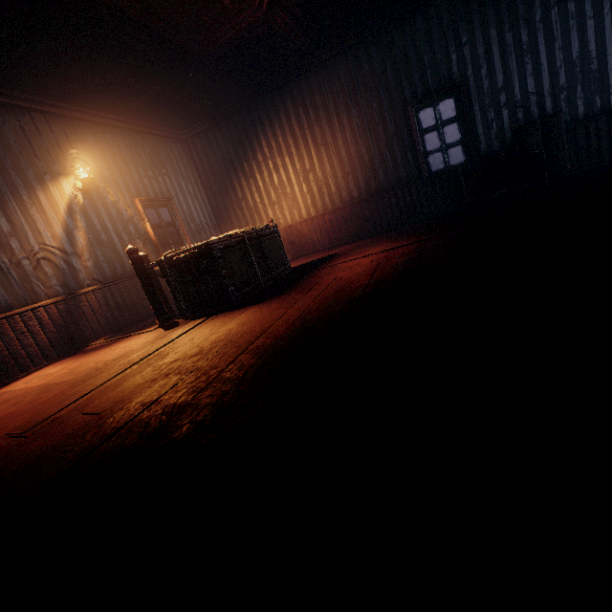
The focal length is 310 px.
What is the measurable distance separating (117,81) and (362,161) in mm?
4829

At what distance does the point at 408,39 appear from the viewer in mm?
5902

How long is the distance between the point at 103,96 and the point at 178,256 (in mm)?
3912

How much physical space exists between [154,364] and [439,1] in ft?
25.3

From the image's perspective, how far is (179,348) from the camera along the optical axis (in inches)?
112

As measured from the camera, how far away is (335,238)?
7.64 m

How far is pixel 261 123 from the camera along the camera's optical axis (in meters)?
7.33

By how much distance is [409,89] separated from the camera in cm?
616

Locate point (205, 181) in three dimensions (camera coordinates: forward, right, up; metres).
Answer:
(8.32, -2.74, 3.39)

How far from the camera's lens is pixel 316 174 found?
7305mm

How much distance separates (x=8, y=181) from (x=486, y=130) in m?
8.16

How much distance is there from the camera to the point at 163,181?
7.14 meters

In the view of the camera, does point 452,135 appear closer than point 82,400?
No

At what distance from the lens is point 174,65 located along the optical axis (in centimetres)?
529

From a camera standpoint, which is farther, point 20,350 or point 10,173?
point 10,173

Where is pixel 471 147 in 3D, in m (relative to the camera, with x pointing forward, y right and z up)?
(6.08, 3.30, 3.14)

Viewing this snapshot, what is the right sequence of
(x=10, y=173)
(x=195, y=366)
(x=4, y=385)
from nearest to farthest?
(x=195, y=366) → (x=4, y=385) → (x=10, y=173)

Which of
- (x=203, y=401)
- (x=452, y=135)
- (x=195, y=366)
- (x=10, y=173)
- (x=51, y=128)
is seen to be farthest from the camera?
(x=452, y=135)

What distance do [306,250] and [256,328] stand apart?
5.64 metres

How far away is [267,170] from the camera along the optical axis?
25.2 feet

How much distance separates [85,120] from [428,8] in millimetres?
6658

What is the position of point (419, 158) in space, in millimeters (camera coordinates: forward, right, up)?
(6434, 2382, 3106)

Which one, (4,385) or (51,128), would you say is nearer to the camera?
(4,385)
